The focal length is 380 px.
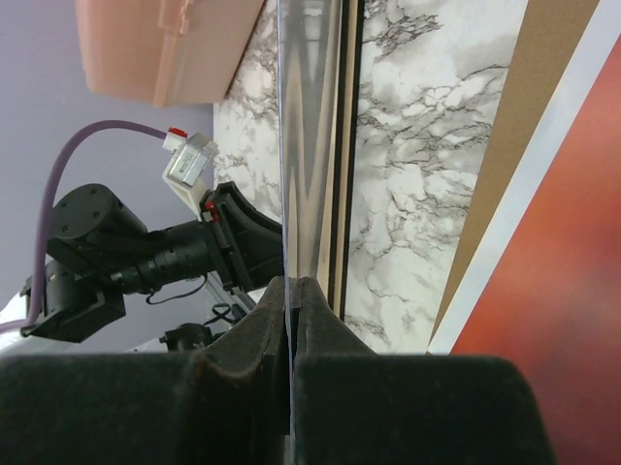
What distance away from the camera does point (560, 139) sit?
209 mm

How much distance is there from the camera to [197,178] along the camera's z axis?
347 millimetres

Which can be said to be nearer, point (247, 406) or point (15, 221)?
point (247, 406)

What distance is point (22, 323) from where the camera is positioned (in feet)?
1.17

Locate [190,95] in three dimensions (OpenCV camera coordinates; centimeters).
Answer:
(-20.0, -22.8, 61.9)

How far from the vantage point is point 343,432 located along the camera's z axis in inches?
1.17

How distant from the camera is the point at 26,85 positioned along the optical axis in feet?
2.06

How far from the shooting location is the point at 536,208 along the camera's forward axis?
224 millimetres

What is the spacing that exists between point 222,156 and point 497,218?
57.2 cm

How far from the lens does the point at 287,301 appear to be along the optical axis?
0.361 feet

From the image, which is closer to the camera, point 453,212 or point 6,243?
point 453,212

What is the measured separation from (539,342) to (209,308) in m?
0.79

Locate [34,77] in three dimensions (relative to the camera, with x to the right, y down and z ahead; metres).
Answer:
(-0.466, -0.264, 0.630)

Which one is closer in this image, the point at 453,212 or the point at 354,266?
the point at 453,212

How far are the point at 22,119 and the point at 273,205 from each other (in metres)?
0.47

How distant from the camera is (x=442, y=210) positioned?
0.29m

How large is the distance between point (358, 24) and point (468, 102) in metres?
0.15
